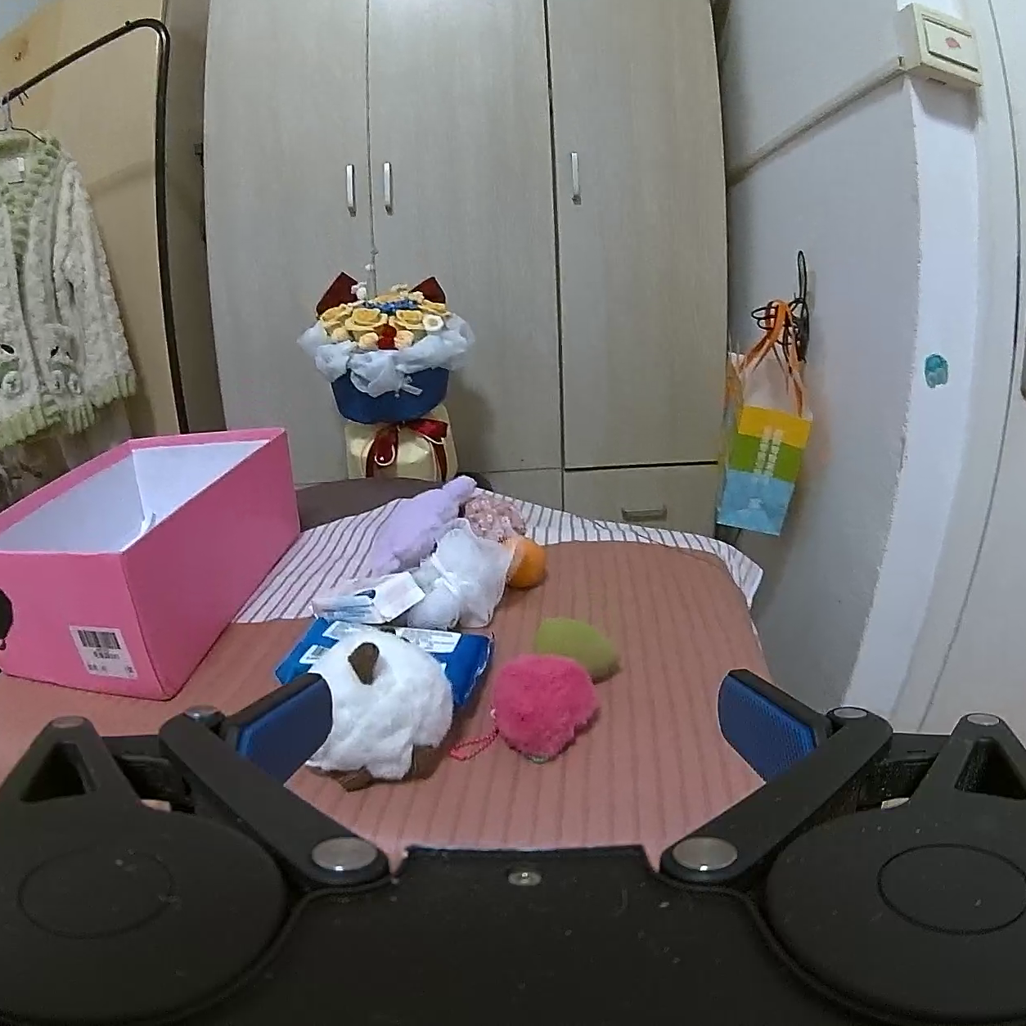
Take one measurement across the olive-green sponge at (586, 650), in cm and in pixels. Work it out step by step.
True size ~ 5.7 cm
Endpoints: (539, 626), (619, 667)
Apparent size = sqrt((619 - 539)**2 + (667 - 626)**2) = 90 px
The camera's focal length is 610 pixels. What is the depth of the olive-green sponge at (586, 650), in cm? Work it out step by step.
Distance = focal length * true size / apparent size = 610 * 5.7 / 90 = 38.6 cm
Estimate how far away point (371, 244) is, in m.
1.047
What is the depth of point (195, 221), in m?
1.181
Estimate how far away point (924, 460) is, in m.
0.583
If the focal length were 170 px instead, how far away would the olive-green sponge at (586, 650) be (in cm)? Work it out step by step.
Distance = focal length * true size / apparent size = 170 * 5.7 / 90 = 10.8 cm
